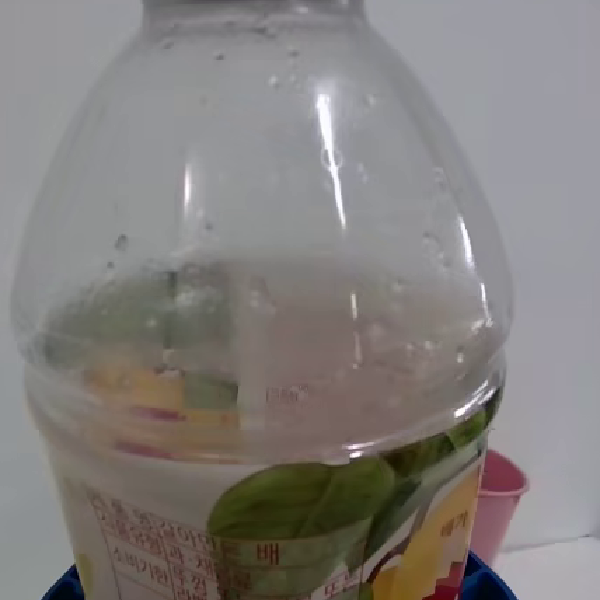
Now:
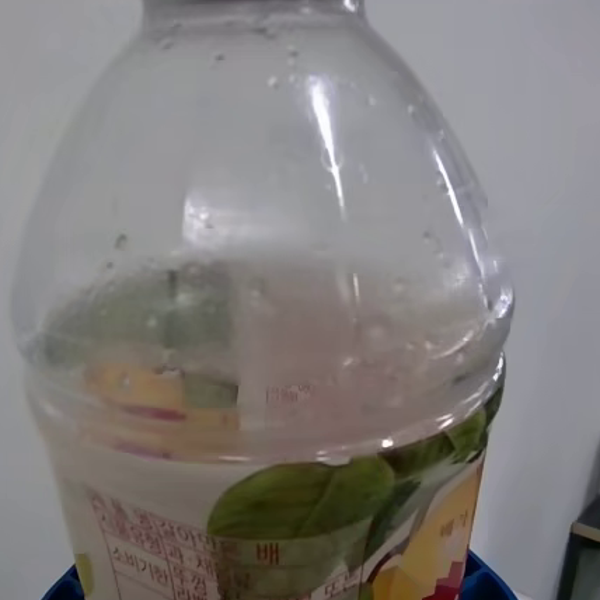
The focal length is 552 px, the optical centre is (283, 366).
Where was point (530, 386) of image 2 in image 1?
out of view
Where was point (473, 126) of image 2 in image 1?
out of view
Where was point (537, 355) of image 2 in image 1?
out of view
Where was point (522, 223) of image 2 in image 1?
out of view
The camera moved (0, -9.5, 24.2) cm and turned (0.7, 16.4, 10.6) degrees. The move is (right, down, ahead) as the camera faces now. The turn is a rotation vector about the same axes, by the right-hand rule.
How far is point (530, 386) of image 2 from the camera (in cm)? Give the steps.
In image 1: out of view, so can't triangulate
Estimated depth ~ 76.7 cm
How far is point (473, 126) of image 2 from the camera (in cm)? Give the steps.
In image 1: out of view, so can't triangulate
Estimated depth ~ 49.4 cm
